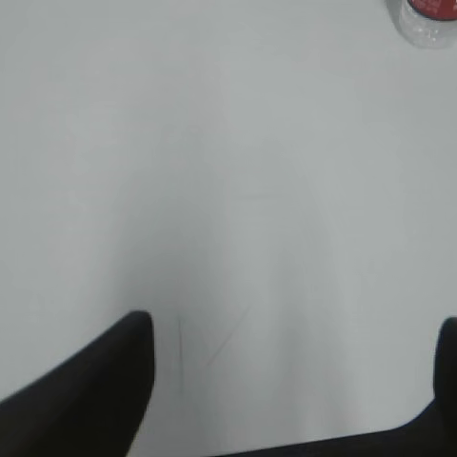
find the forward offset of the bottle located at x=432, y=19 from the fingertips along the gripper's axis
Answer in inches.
About 12.2 inches.
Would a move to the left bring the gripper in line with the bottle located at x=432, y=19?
No.
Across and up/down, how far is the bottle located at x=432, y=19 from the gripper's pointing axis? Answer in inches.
Right by 4.3 inches, then up by 3.2 inches.
